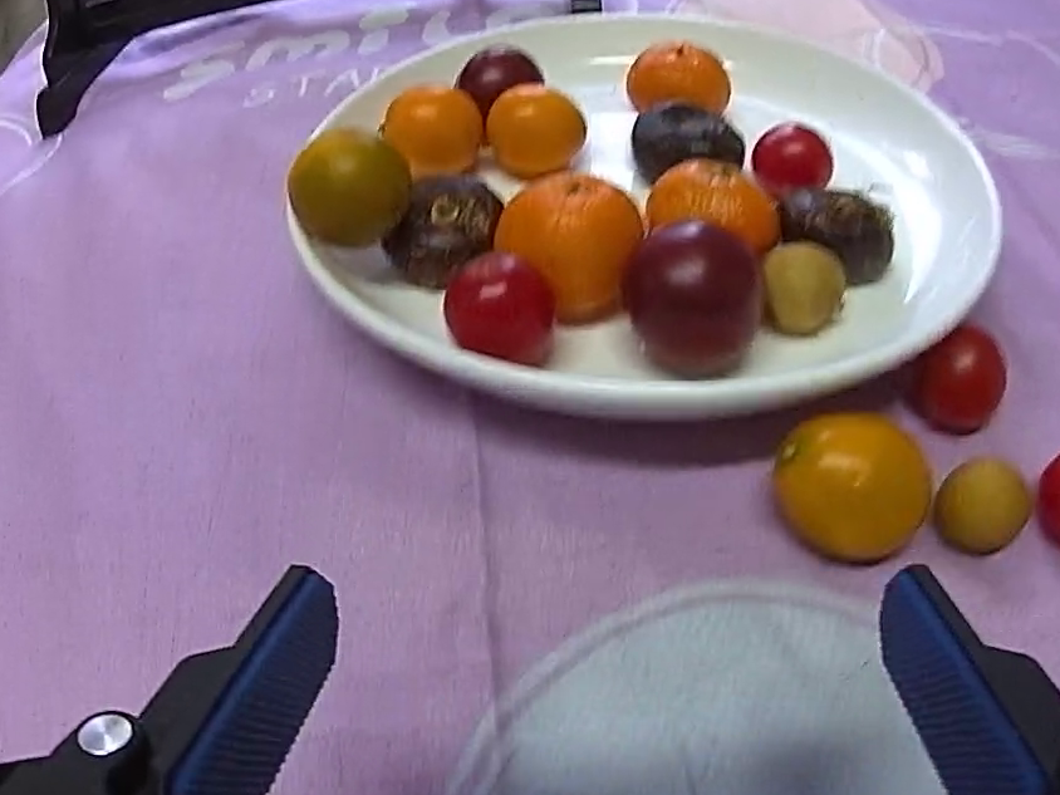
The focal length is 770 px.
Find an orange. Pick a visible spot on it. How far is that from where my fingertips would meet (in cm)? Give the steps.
Where the fingertips would meet: pixel (604, 575), depth ~ 13.1 cm
Orange: pixel (705, 190), depth ~ 23.8 cm
Ahead = object depth - fingertip depth = 23.8 - 13.1 = 10.7 cm
Right of the fingertips ~ 3.2 cm
Down from the fingertips ~ -9.3 cm
Straight-line distance = sqrt(ahead**2 + right**2 + down**2) = sqrt(10.7**2 + 3.2**2 + (-9.3)**2) = 14.5 cm
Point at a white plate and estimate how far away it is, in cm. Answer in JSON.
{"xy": [901, 150], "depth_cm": 30.1}
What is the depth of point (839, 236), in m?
0.241
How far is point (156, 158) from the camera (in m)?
0.327
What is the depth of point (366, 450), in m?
0.216
